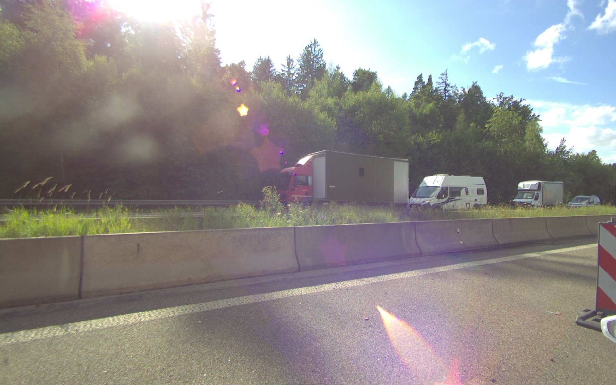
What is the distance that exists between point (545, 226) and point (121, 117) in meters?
25.6

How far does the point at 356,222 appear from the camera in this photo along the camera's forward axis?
7.29 m

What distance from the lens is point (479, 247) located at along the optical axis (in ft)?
30.9

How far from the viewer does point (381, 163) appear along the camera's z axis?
23.0m

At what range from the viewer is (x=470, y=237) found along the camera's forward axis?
9319 millimetres

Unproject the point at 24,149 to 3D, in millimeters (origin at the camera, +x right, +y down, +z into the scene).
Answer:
(-18422, -2806, 20360)

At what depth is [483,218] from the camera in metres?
9.78

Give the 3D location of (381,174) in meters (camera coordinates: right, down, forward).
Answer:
(5.18, -1.43, 22.98)

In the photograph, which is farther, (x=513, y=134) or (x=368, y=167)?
(x=513, y=134)

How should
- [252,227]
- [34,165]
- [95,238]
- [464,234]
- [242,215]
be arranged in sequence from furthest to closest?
[34,165] > [464,234] > [242,215] > [252,227] > [95,238]

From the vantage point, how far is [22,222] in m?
4.90

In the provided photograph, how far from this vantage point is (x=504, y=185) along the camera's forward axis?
1935 inches

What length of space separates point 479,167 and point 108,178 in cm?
4736

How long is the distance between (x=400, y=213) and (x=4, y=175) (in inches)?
1042

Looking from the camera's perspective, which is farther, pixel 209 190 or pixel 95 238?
pixel 209 190

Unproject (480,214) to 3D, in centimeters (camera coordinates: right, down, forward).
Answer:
(548, 60, 1016)

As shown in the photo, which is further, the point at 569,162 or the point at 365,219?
the point at 569,162

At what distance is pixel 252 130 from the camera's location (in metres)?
29.3

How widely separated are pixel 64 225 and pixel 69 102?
2075 cm

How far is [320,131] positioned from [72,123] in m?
19.9

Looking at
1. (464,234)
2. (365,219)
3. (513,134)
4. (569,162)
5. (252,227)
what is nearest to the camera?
(252,227)

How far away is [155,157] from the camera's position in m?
24.7

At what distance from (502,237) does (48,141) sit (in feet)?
87.1
